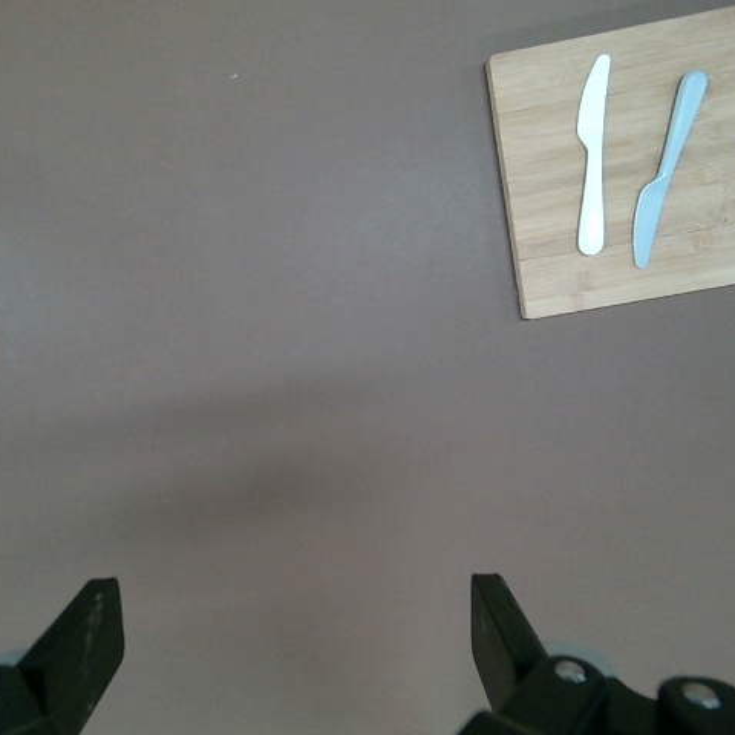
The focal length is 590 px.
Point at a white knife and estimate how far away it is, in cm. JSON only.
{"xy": [596, 88], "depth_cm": 52.4}
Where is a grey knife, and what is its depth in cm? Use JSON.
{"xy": [691, 91], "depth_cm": 52.0}
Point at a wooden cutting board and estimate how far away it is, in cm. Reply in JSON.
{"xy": [732, 228], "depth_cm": 53.7}
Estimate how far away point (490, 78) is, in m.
0.53
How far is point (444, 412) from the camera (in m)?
0.58
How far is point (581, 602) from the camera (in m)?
0.60
